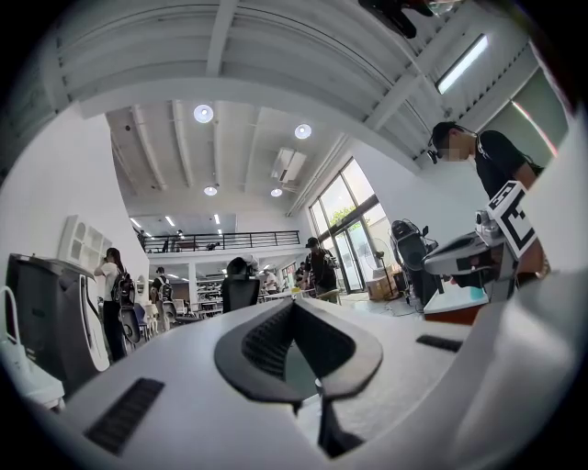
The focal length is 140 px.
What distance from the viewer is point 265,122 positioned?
410.9 cm

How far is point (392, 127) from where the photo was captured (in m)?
1.635

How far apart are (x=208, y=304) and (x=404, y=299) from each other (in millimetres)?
6728

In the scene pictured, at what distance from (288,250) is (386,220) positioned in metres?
4.815

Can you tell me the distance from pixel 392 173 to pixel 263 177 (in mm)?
5532

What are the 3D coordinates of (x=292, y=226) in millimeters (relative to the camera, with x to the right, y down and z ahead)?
(10, -389, 8027)

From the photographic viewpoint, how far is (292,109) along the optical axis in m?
1.114

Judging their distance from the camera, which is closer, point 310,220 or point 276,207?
point 310,220

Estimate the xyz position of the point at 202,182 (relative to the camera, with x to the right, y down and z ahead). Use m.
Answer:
(-4.504, -2.553, 6.025)

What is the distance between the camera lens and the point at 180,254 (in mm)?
4838

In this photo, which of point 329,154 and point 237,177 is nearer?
point 329,154

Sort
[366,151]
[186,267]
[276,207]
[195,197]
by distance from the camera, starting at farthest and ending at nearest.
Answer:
[276,207], [195,197], [186,267], [366,151]

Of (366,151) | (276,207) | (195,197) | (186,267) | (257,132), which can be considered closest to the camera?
(366,151)

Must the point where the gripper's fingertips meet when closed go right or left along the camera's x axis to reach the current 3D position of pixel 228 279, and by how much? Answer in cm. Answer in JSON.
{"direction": "left", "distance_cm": 45.3}

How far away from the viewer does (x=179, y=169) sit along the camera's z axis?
4932 millimetres

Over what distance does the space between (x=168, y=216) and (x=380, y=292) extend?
343.70 inches

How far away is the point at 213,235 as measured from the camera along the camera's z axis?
6.016 metres

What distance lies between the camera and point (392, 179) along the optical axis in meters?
3.096

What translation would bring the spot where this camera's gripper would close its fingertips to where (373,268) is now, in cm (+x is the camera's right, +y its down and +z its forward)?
(257.2, 108.4, 387.0)

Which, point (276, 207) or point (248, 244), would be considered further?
point (276, 207)

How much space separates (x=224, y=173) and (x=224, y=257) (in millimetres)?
3916

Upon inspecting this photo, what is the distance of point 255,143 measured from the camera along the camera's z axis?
15.890 ft

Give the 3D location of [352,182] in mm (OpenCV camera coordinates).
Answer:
(2243, -1906, 4786)

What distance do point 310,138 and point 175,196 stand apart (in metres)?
6.841

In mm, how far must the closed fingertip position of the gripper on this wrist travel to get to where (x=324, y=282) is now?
2230

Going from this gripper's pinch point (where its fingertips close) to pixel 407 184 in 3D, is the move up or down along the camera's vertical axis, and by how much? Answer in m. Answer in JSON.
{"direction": "up", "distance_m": 1.265}

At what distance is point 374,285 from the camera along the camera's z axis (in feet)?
10.534
